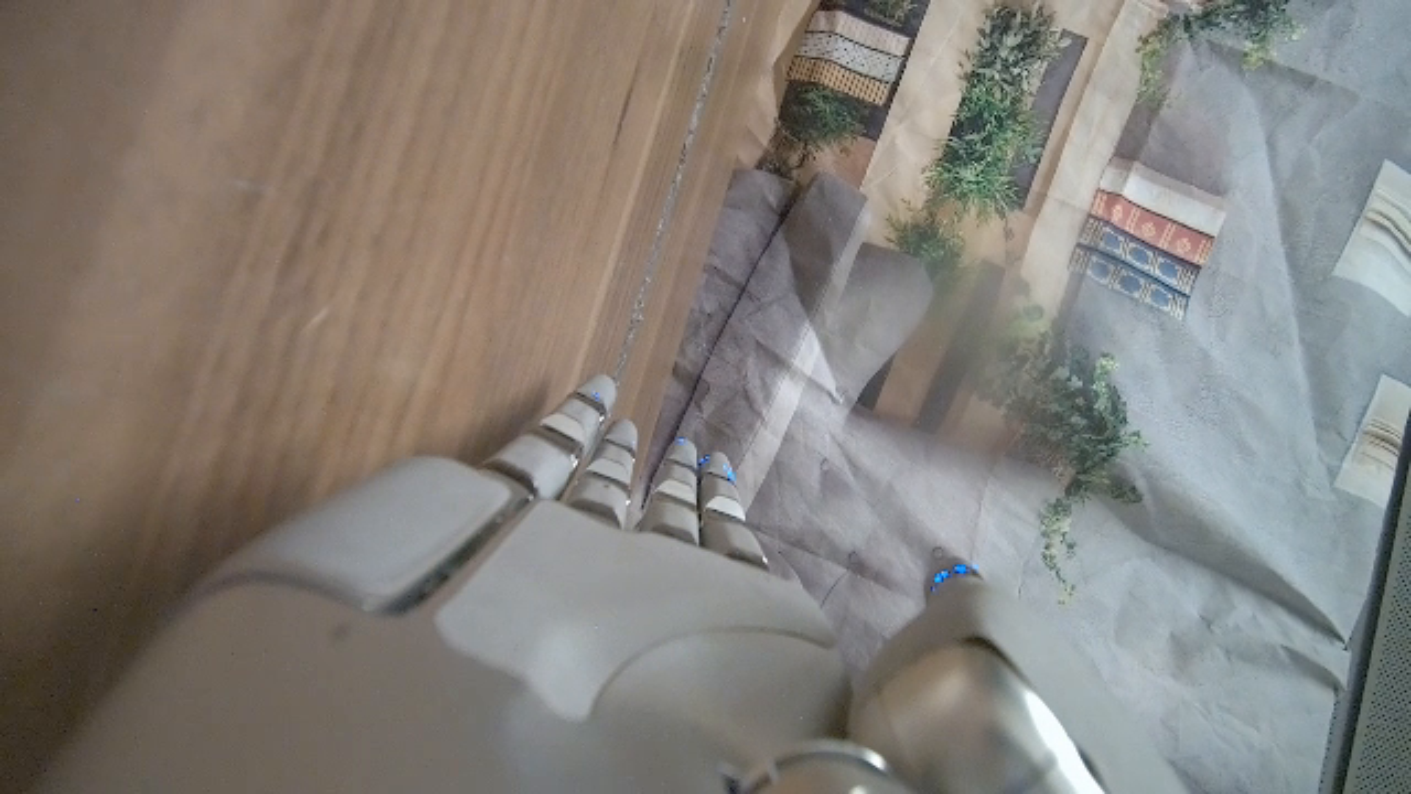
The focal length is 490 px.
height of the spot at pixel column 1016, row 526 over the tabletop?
16.9 inches.
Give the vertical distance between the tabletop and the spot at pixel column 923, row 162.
8.0 inches.
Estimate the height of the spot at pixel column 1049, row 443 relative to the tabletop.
16.8 inches.
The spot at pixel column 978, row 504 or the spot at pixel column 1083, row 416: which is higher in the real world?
The spot at pixel column 1083, row 416.
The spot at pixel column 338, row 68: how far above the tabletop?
0.0 inches.
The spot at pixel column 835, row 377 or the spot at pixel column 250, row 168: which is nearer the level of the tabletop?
The spot at pixel column 250, row 168.
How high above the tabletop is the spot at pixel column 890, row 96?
5.8 inches.
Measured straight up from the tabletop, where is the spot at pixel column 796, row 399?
5.7 inches.
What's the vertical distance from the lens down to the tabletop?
2.8 inches.
